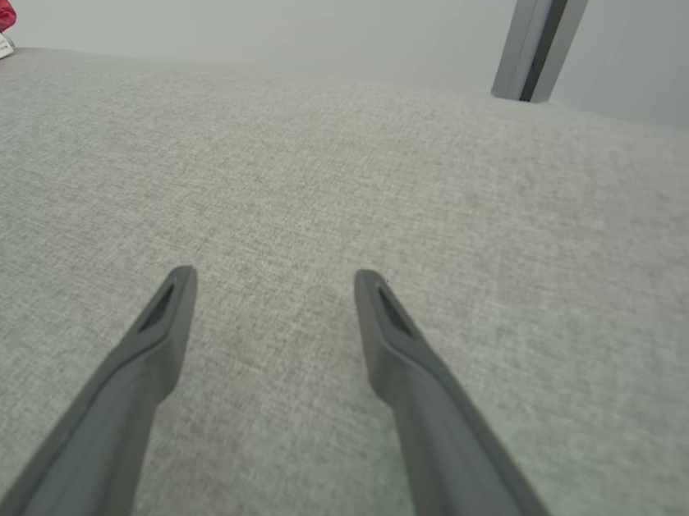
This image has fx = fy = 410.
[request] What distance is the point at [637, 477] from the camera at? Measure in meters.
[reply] 0.092
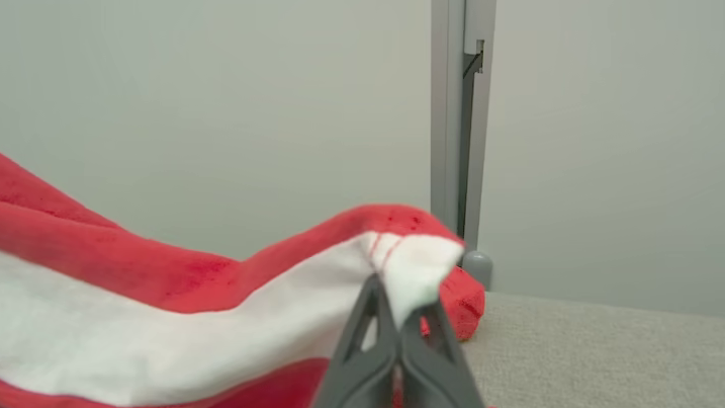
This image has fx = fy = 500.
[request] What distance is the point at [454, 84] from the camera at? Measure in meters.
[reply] 0.575
